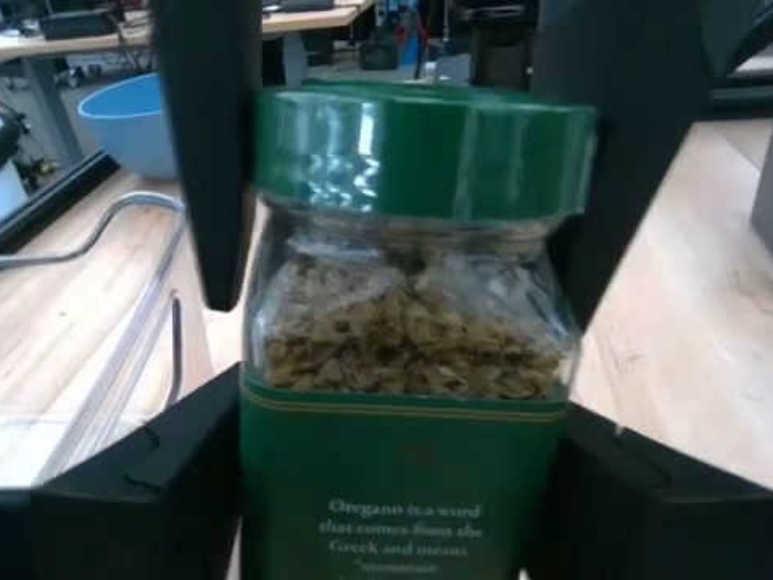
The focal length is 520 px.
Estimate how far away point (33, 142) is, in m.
2.631
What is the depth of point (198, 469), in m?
0.069
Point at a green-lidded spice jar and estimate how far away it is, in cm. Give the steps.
Pixel: (413, 340)
Endpoints: (246, 327), (576, 345)
Size in the image = √((576 - 246)² + (345 - 327)²) = 330 px
True size ≈ 4.3 cm
Distance = focal length · true size / size in the image = 520 · 4.3 / 330 = 6.8 cm
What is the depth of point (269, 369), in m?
0.066
